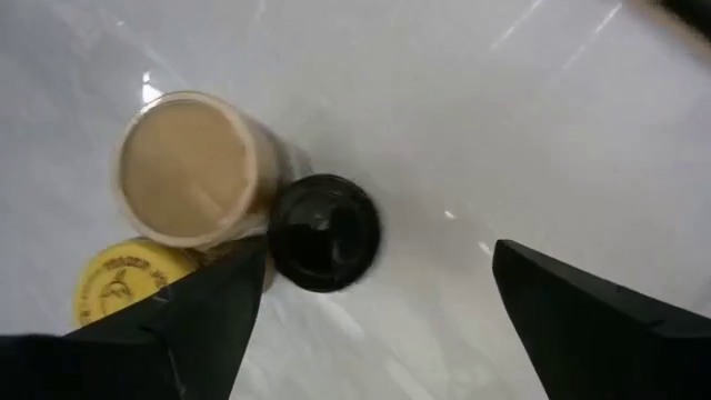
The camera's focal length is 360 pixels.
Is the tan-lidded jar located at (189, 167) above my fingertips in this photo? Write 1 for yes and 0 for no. 1
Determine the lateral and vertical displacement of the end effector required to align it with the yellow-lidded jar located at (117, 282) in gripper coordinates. 103 mm left / 23 mm down
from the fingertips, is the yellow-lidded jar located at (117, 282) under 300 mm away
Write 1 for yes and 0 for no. 1
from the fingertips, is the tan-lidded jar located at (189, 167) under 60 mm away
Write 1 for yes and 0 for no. 0
